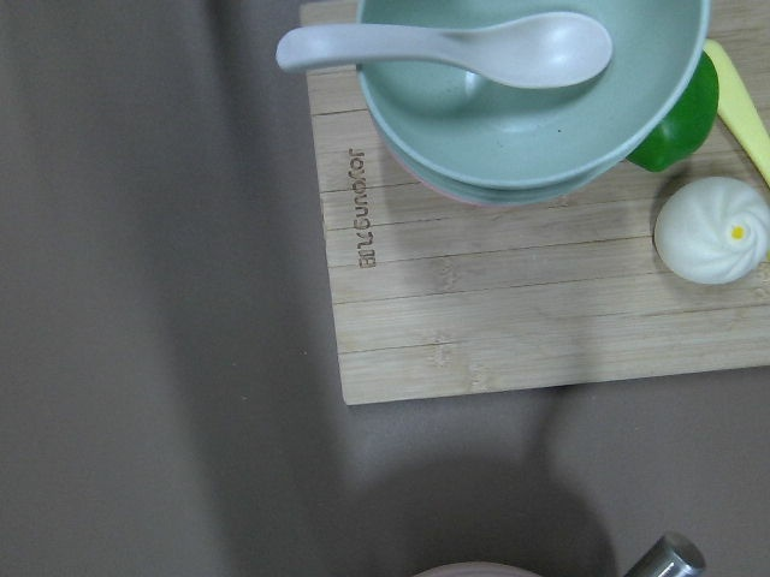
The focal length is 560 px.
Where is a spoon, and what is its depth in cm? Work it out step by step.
Location: (551, 48)
Edges: (278, 64), (611, 46)
Size in the image = √((611 − 278)² + (64 − 46)²) = 333 px
Actual size ≈ 14.7 cm
Depth = focal length × actual size / size in the image = 560 × 14.7 / 333 = 24.7 cm
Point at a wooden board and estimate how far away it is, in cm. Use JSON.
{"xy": [551, 293], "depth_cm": 33.3}
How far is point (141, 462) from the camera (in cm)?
36.7
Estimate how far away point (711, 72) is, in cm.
27.6
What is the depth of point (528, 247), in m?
0.330
